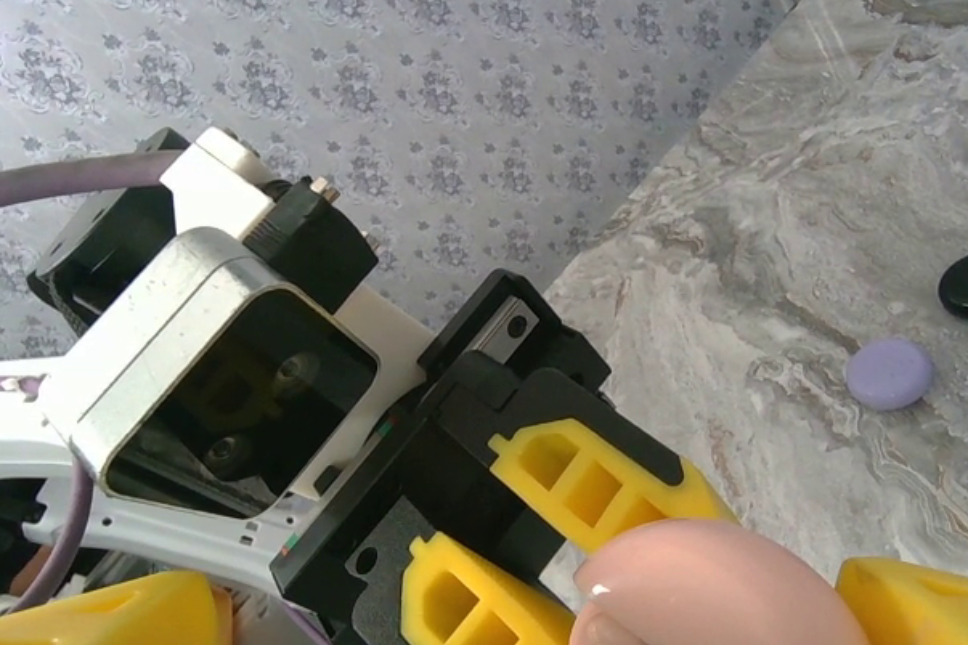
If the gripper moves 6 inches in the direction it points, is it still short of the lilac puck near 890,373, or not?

yep

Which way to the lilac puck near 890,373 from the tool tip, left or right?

right

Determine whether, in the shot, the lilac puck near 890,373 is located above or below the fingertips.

above

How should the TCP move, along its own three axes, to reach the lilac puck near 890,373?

right by 9.5 inches / down by 4.3 inches / forward by 11.4 inches

